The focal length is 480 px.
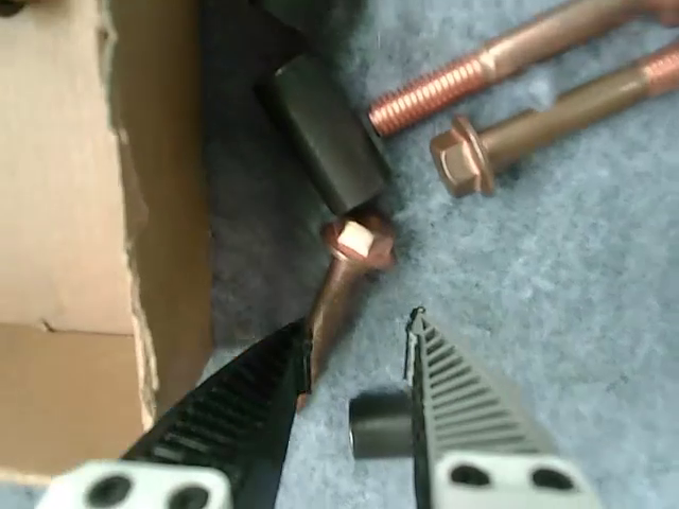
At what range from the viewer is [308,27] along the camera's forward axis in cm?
10.1

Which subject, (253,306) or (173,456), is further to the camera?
(253,306)

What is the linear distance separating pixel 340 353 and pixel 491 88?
0.085 meters

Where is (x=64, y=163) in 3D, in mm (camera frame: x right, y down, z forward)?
(-73, -24, 127)

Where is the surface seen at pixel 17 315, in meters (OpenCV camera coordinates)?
(-0.098, 0.019, 0.146)

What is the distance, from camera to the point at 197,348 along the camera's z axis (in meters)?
0.127

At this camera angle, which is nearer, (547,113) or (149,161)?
(149,161)

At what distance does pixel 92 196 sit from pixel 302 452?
103 millimetres

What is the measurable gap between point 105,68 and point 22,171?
0.078 m

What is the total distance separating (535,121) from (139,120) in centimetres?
8.3

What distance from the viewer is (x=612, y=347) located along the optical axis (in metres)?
0.139

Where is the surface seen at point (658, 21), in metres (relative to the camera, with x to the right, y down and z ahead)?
(0.072, -0.052, 0.107)

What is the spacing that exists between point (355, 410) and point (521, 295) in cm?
5.8

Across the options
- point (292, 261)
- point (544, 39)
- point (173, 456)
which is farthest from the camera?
point (292, 261)

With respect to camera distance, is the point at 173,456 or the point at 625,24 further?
the point at 625,24

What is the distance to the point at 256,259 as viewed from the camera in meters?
0.136

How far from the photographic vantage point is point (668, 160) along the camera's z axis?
119mm

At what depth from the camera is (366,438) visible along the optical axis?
0.454ft

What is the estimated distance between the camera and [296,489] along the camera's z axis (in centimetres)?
16.8

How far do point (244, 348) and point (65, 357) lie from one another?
4.9 cm

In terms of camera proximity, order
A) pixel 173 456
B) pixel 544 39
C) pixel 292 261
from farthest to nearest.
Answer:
pixel 292 261 → pixel 544 39 → pixel 173 456

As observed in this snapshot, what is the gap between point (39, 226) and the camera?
135mm

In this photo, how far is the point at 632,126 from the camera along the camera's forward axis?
116 mm
